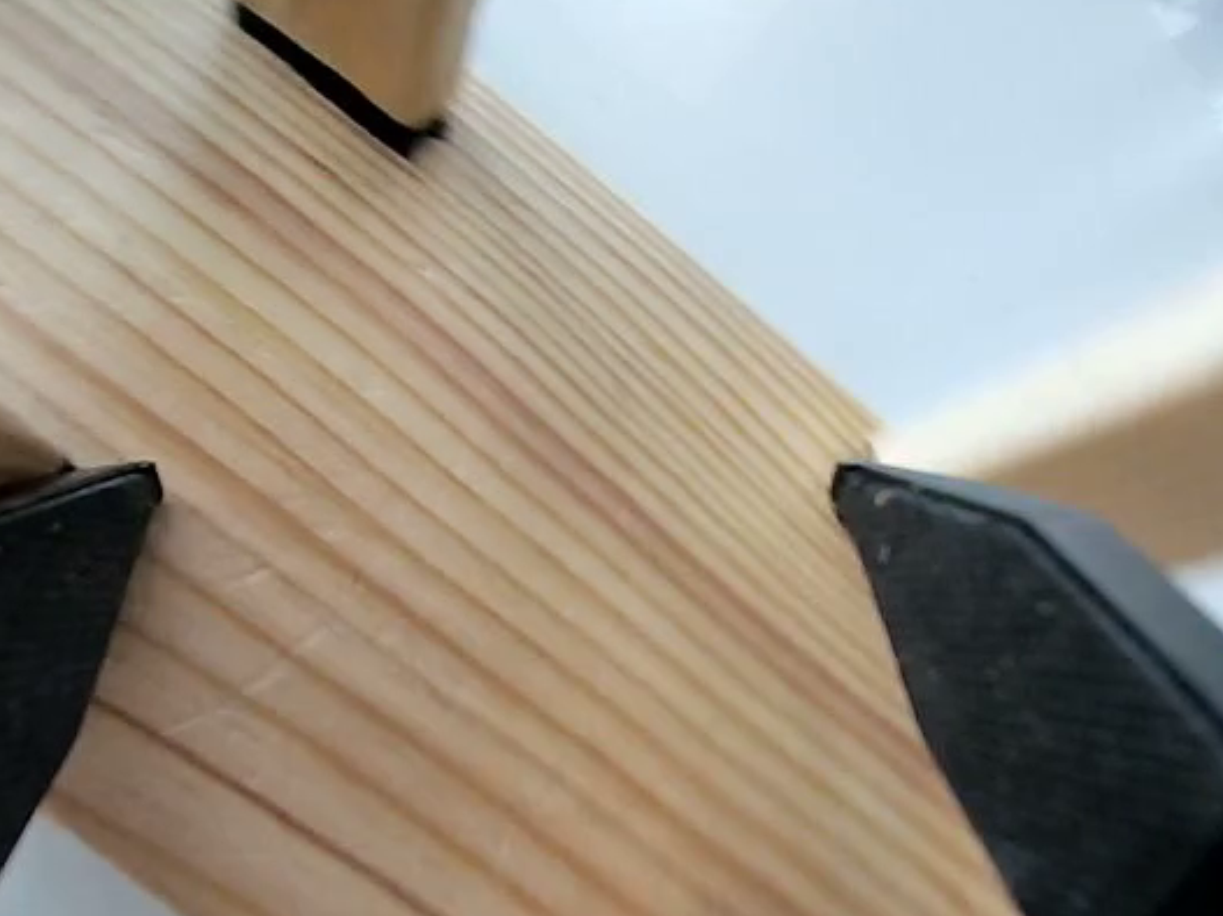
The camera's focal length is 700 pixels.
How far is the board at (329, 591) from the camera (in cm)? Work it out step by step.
Actual span ≈ 14.1 cm
Edge pixels: (105, 853), (646, 223)
Span in the image = sqrt((646 - 105)^2 + (853 - 223)^2) = 830 px
Depth = focal length * actual span / span in the image = 700 * 14.1 / 830 = 11.9 cm
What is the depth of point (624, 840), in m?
0.103
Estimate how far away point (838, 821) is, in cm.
11.8
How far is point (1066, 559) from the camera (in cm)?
6.1
